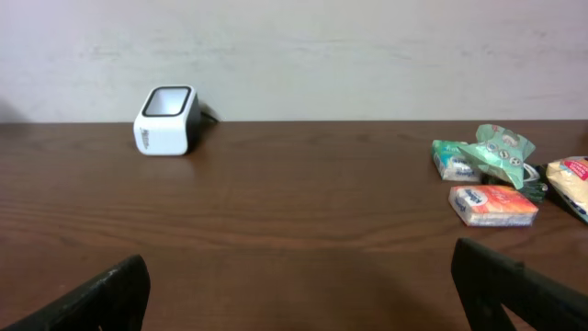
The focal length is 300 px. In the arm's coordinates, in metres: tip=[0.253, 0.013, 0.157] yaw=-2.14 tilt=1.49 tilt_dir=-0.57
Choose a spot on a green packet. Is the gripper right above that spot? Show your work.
Green packet: at (497, 155)
Spot straight below the gripper: below the image
Gap right in the image ≈ 0.251 m
Gap up in the image ≈ 0.258 m
Image right, in the arm's axes = (cos(yaw), sin(yaw)) = (cos(-2.14), sin(-2.14)) = (-0.539, -0.842)
Image up, in the arm's axes = (-sin(yaw), cos(yaw)) = (0.842, -0.539)
Move = gap right × image right + gap up × image up = 0.251 × (-0.539, -0.842) + 0.258 × (0.842, -0.539) = (0.082, -0.350) m
Goal = tip + move = (0.253, 0.013) + (0.082, -0.350) = (0.335, -0.337) m
Length of the move = √(0.082² + (-0.350)²) = 0.359 m
Lined up (within 0.02 m)? 0.359 ≥ 0.02, so no
